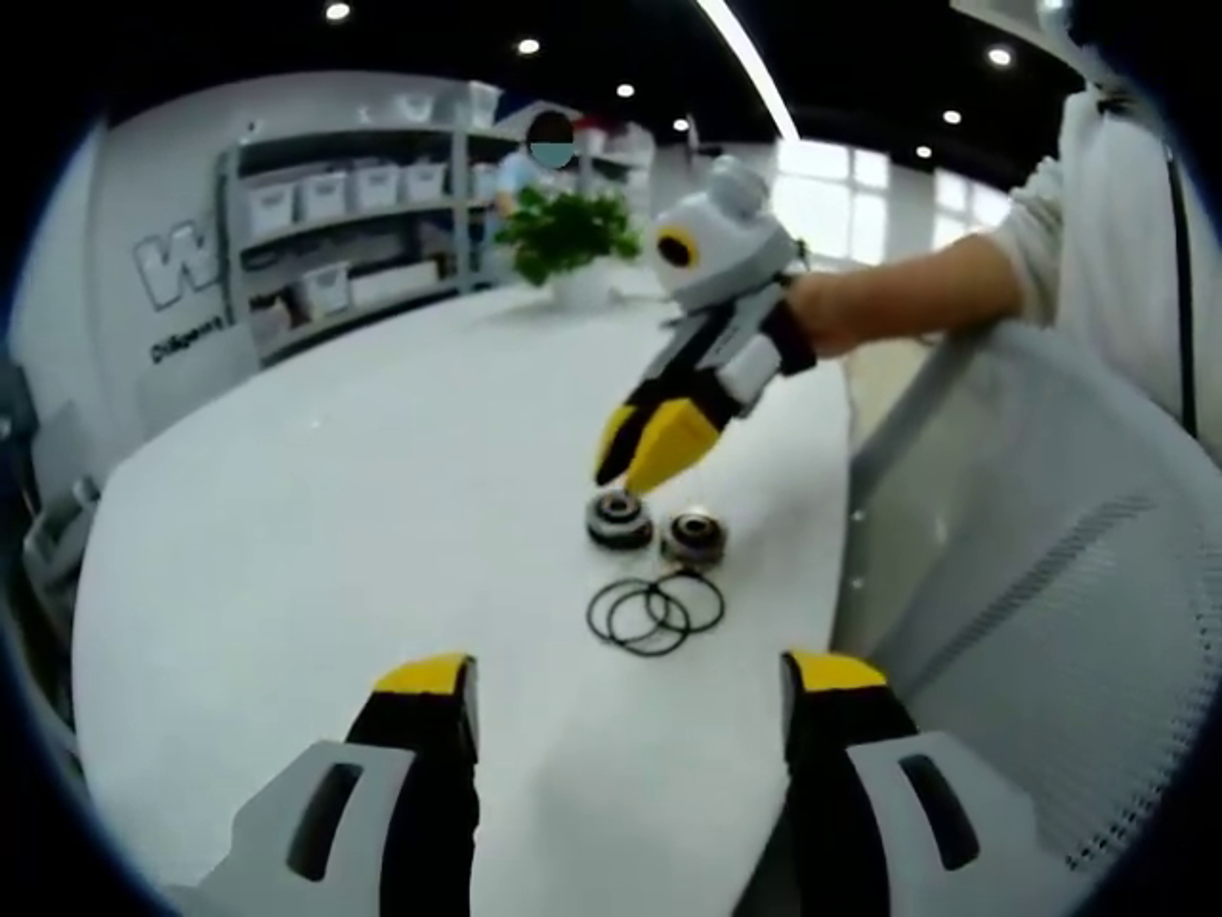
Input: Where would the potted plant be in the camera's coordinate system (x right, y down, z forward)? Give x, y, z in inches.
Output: (-5.0, -19.7, 30.4)
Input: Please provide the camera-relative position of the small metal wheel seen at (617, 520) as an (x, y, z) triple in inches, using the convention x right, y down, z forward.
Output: (-0.1, 1.2, 9.8)
